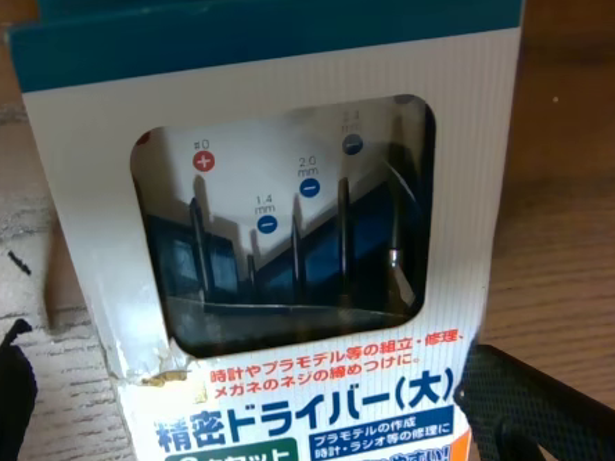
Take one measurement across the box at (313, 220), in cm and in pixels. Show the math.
Real size ≈ 7.6 cm
Opposite edges: (61, 220), (495, 220)
Size in the image = 495 - 61 = 434 px
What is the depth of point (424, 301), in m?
0.09
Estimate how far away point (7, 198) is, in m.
0.09
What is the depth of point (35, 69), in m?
0.06
